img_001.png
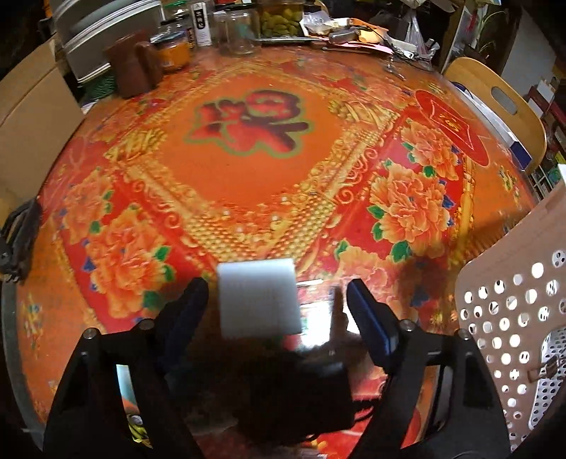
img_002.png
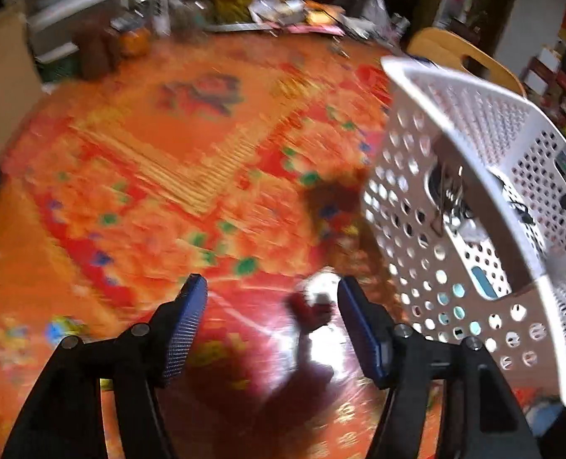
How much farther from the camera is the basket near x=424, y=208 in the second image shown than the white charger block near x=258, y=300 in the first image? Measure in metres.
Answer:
0.021 m
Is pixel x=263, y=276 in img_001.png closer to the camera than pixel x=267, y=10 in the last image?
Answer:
yes
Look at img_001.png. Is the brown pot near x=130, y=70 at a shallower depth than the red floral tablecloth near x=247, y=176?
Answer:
no
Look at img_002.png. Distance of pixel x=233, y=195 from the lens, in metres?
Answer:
around 0.218 m
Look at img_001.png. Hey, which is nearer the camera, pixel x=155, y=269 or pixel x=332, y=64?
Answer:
pixel x=155, y=269
